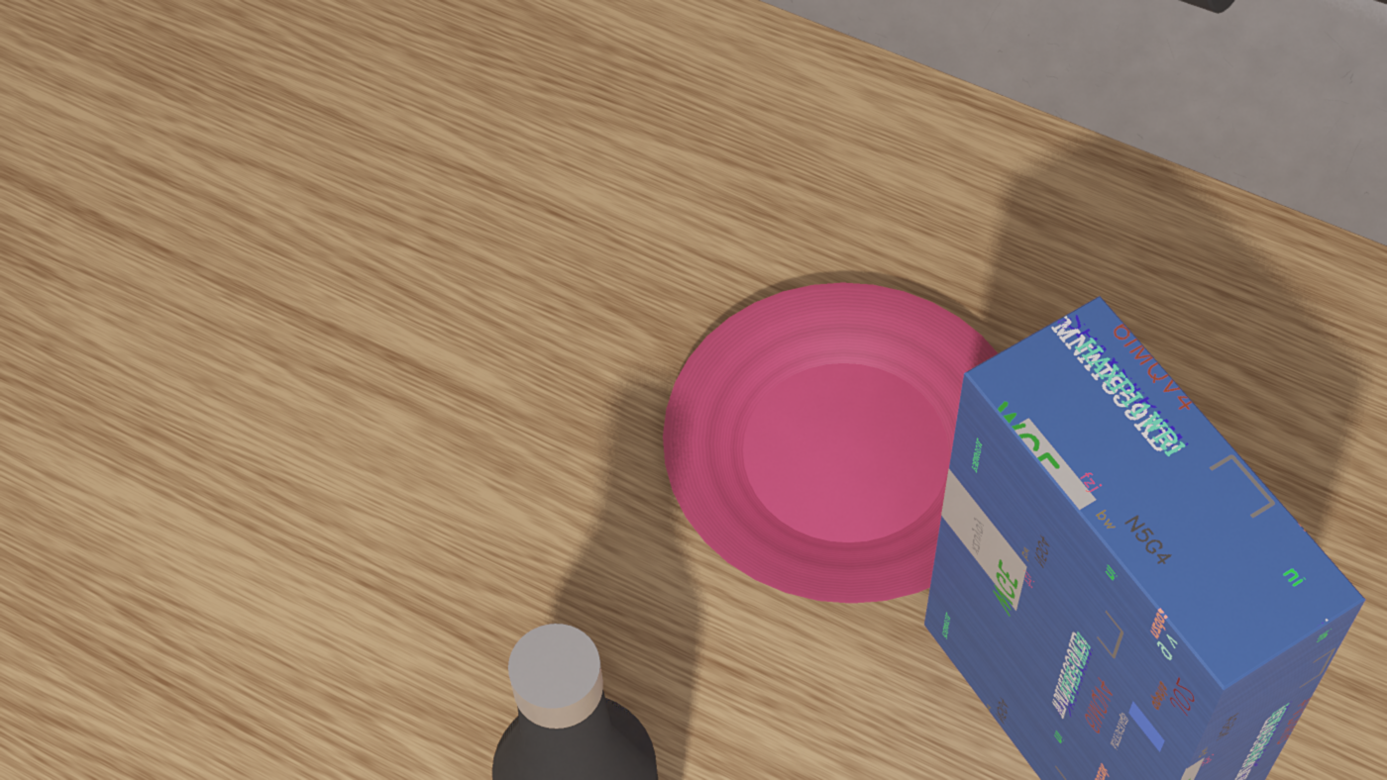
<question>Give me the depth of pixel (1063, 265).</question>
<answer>106.8 cm</answer>
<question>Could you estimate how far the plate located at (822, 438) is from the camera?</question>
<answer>101.7 cm</answer>
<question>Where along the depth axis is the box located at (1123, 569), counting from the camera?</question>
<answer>74.5 cm</answer>
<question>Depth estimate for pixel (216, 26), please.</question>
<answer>115.9 cm</answer>
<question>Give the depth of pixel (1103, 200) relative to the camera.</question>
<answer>108.7 cm</answer>
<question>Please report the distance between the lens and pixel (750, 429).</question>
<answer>102.0 cm</answer>
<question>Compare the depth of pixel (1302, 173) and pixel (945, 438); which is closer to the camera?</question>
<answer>pixel (945, 438)</answer>
